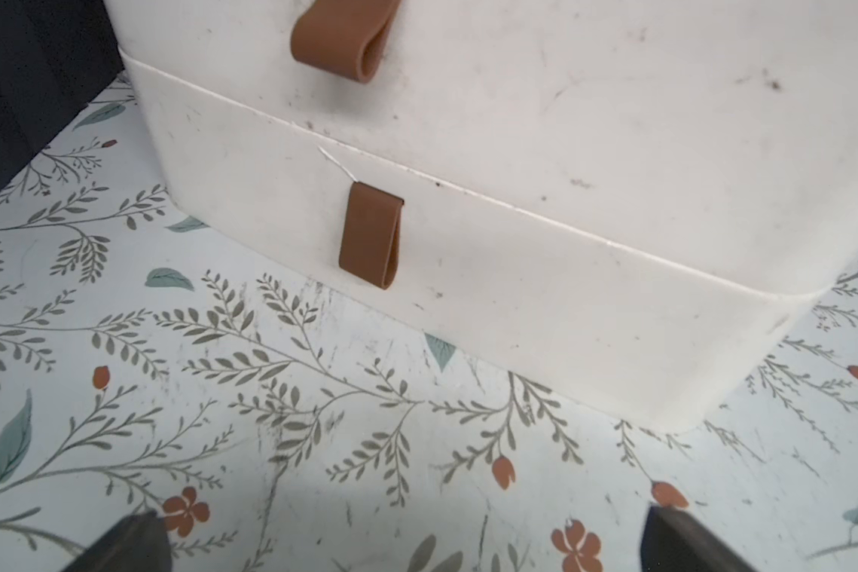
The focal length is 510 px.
[INFO] the small brown handle at x=371, y=221 distance (gripper tips): 10.8 cm
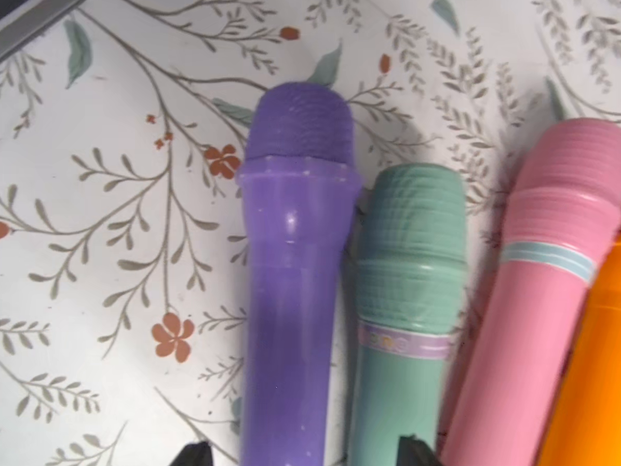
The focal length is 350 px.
[INFO] the pink microphone at x=562, y=223 distance (gripper tips): 14.5 cm
